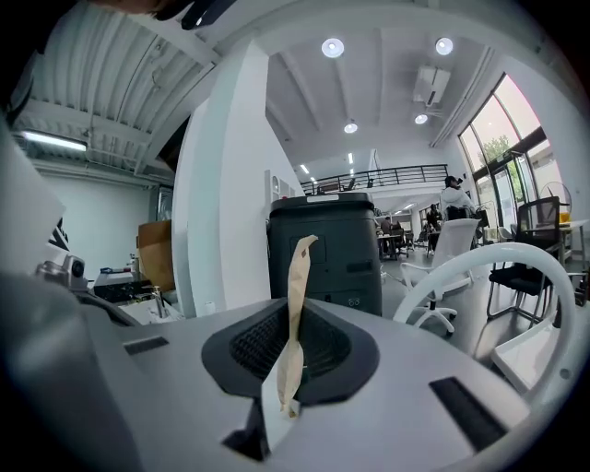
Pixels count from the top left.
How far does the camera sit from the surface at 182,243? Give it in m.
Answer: The depth is 1.013 meters.
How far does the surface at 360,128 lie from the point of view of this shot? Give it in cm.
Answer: The depth is 415.8 centimeters.
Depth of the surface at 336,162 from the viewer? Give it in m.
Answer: About 5.469 meters from the camera.
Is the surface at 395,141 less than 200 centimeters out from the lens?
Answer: no
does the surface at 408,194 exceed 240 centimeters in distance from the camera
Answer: yes
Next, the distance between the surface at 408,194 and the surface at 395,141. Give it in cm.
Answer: It comes to 209.9 centimeters.
